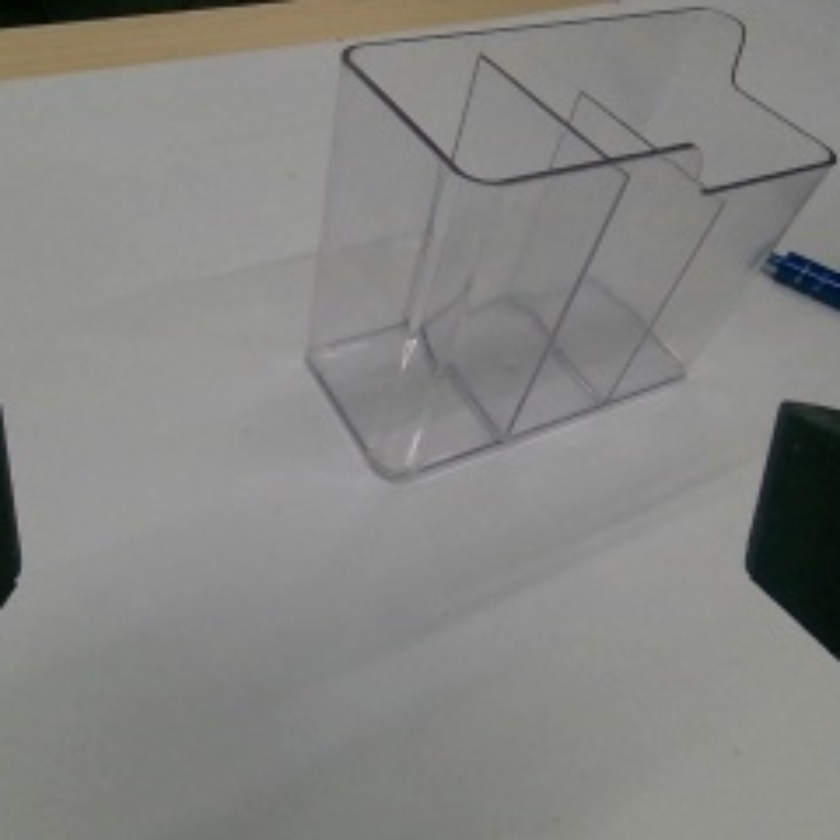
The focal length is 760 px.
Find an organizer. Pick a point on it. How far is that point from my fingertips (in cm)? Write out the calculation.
Where the fingertips would meet: pixel (400, 433), depth ~ 11.2 cm
Organizer: pixel (572, 187), depth ~ 15.8 cm
Forward = object depth - fingertip depth = 15.8 - 11.2 = 4.6 cm
Right of the fingertips ~ 4.0 cm
Down from the fingertips ~ -5.1 cm
Straight-line distance = sqrt(forward**2 + right**2 + down**2) = sqrt(4.6**2 + 4.0**2 + (-5.1)**2) = 7.9 cm
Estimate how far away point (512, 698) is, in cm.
18.8
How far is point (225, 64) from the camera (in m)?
0.372
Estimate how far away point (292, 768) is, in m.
0.172
